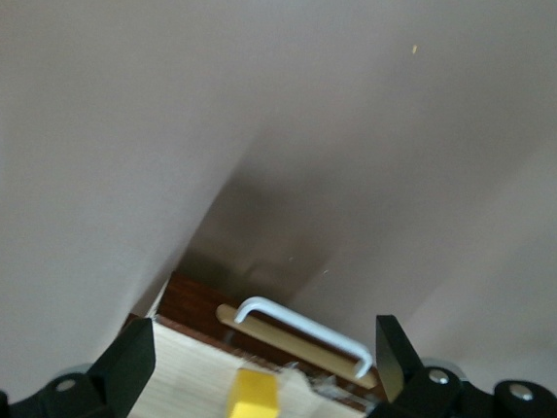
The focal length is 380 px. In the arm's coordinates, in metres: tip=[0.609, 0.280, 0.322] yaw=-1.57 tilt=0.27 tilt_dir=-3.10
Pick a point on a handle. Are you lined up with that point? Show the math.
Handle: pixel (308, 324)
Spot straight below the gripper: (276, 135)
Gap right in the picture ≈ 0.033 m
Gap up in the picture ≈ -0.175 m
Picture right, in the arm's axes = (cos(yaw), sin(yaw)) = (cos(-1.57), sin(-1.57)) = (0.001, -1.000)
Picture up, in the arm's axes = (-sin(yaw), cos(yaw)) = (1.000, 0.001)
Move = gap right · picture right + gap up · picture up = 0.033 · (0.001, -1.000) + (-0.175) · (1.000, 0.001) = (-0.175, -0.033) m
New position = tip + move = (0.609, 0.280) + (-0.175, -0.033) = (0.434, 0.247) m
Length of the move = √((-0.175)² + (-0.033)²) = 0.178 m
Lined up (within 0.02 m)? 0.178 ≥ 0.02, so no
